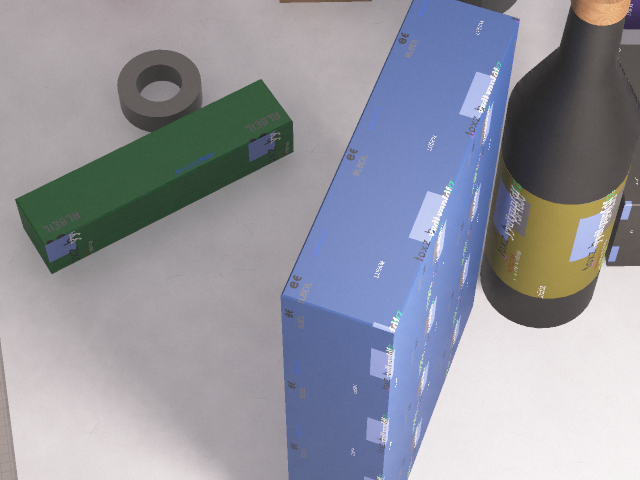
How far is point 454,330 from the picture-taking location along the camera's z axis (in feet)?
3.287

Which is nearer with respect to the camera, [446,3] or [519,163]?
[446,3]

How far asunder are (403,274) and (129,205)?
372mm

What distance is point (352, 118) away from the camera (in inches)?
45.39

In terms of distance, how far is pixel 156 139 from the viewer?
1.098 m

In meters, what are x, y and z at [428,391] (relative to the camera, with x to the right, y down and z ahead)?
(0.064, 0.089, 0.963)

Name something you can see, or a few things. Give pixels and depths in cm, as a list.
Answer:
- bottle (561, 172): 91.2 cm

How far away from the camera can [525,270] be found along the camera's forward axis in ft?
3.316

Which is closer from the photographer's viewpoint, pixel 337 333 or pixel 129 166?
pixel 337 333

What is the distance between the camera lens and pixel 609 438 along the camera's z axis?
3.368ft

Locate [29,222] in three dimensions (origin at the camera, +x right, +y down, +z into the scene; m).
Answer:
(-0.188, -0.011, 1.065)

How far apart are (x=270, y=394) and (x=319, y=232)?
30.7 cm

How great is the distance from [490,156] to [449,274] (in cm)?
6.9

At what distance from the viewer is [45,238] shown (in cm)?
105.8

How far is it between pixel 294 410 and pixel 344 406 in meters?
0.037

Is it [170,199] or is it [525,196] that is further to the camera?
[170,199]

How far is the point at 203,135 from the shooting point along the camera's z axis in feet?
3.608

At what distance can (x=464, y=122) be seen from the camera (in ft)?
2.579
